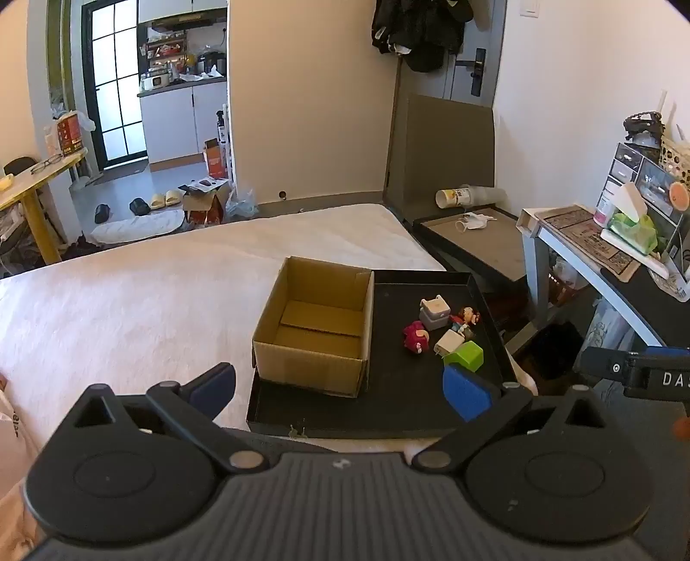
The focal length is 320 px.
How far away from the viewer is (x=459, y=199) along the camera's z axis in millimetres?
916

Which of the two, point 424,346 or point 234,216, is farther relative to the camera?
point 234,216

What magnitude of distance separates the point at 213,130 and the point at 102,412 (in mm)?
2720

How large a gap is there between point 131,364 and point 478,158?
1130 millimetres

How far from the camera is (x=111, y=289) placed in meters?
0.589

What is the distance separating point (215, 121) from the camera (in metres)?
2.191

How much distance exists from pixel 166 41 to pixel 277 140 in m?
1.868

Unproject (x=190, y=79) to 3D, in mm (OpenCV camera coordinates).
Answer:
(-1192, -1668, 1937)

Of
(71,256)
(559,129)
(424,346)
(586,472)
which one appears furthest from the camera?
(71,256)

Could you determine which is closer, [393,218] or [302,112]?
[393,218]

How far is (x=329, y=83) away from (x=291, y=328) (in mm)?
1381

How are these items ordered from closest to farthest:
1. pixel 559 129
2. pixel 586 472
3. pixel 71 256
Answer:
pixel 586 472 → pixel 559 129 → pixel 71 256

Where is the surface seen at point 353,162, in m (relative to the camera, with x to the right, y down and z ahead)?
(0.072, -0.712, 1.708)

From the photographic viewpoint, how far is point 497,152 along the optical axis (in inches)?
38.27

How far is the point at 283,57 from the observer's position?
3.979 ft

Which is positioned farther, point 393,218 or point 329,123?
point 329,123

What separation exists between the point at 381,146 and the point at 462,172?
85.6cm

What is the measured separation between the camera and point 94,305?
1.799 ft

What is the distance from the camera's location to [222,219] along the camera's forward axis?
156.1cm

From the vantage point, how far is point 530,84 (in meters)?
0.733

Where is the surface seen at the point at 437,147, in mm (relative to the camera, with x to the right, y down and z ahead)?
(303, -441, 899)

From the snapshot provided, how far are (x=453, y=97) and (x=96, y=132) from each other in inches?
120.18

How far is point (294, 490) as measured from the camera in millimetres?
50
